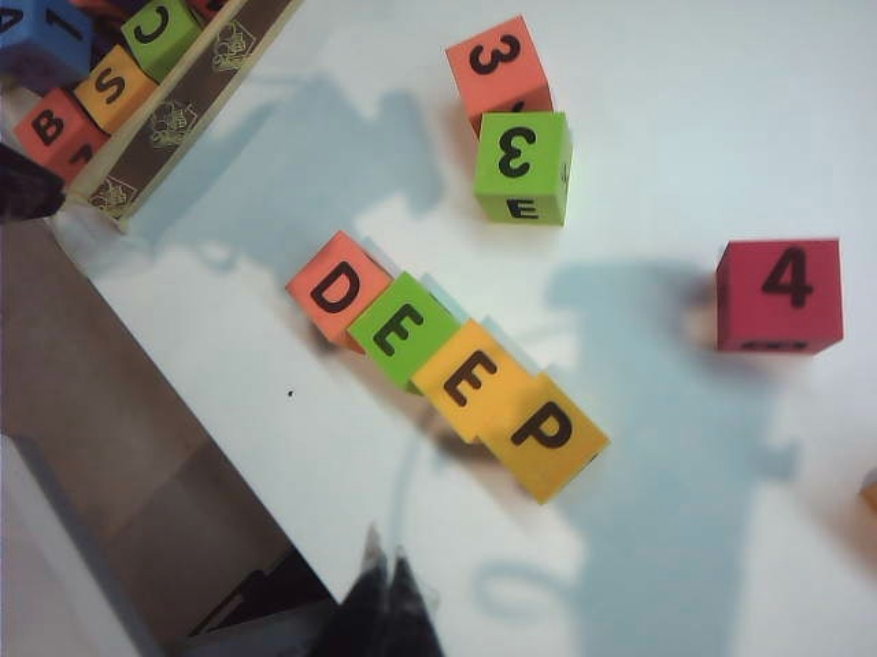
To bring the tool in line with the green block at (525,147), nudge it right.
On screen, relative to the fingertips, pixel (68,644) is lower.
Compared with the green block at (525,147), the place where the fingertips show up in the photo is lower.
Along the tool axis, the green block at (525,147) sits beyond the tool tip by 11.9 inches.
